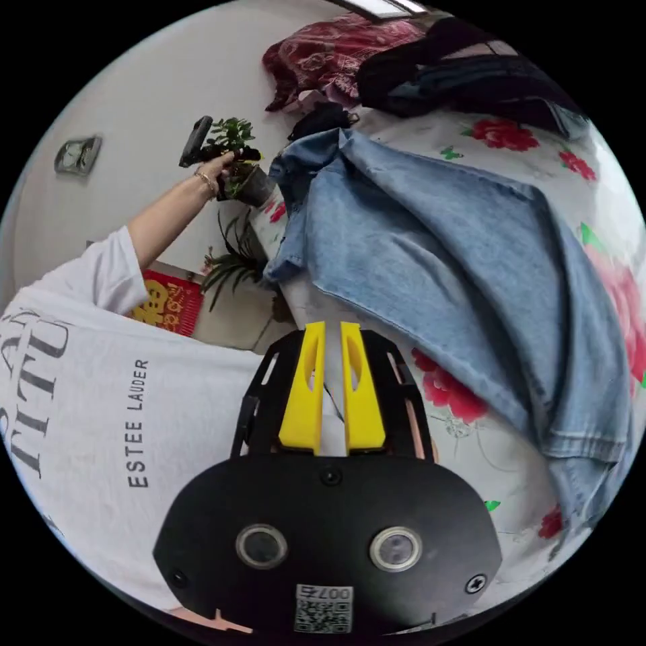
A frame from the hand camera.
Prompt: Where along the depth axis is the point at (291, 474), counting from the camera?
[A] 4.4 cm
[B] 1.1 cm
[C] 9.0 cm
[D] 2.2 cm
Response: A

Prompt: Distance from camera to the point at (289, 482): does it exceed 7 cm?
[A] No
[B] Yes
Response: A

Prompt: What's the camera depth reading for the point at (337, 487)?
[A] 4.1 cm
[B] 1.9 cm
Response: A

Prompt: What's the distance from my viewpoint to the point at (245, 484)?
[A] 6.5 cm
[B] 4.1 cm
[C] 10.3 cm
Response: B

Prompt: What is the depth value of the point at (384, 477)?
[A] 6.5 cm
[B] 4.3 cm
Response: B

